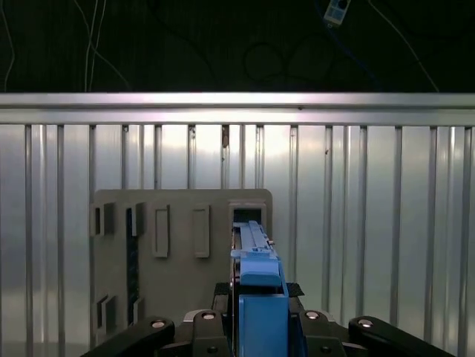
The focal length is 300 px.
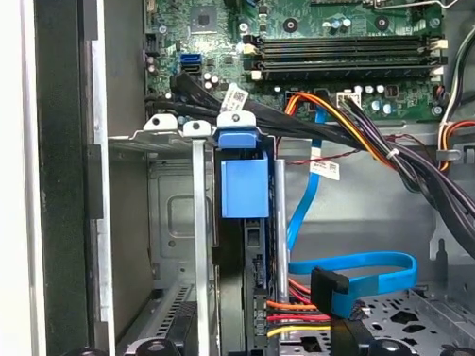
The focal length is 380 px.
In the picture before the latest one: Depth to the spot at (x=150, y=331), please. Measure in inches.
Along the camera's viewing axis, the spot at (x=150, y=331) is 4.0 inches out.
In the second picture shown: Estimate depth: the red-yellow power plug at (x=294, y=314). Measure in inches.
The distance from the camera to the red-yellow power plug at (x=294, y=314) comes out to 6.9 inches.
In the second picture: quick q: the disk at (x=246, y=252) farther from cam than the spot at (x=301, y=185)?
No
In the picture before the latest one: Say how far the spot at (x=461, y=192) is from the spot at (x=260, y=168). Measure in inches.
The distance from the spot at (x=461, y=192) to the spot at (x=260, y=168) is 9.3 inches.
